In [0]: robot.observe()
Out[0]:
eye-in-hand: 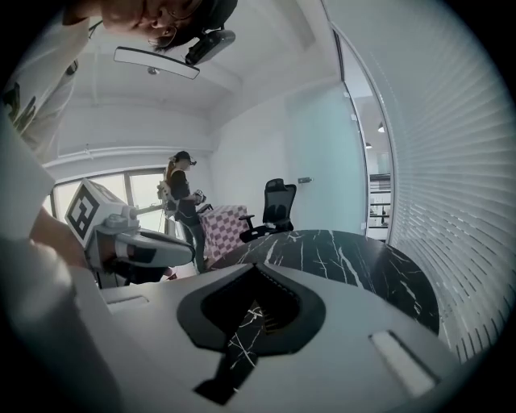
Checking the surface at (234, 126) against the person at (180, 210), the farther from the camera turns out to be the surface at (234, 126).
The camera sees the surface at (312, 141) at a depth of 1.50 meters.
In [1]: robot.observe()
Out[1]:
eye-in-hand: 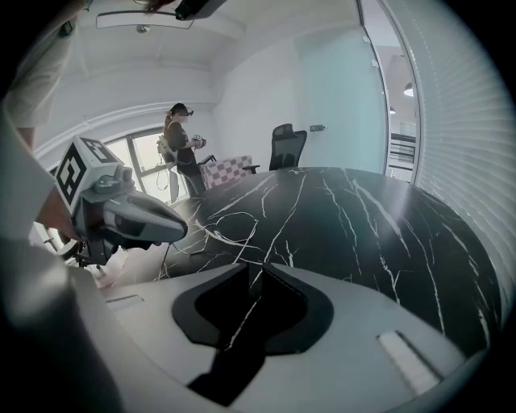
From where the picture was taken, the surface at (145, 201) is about 0.14 meters away.
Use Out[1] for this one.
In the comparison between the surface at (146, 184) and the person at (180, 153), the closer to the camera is the person at (180, 153).
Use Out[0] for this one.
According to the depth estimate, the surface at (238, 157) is 2.37 meters from the camera.
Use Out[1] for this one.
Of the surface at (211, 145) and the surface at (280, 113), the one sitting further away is the surface at (211, 145).
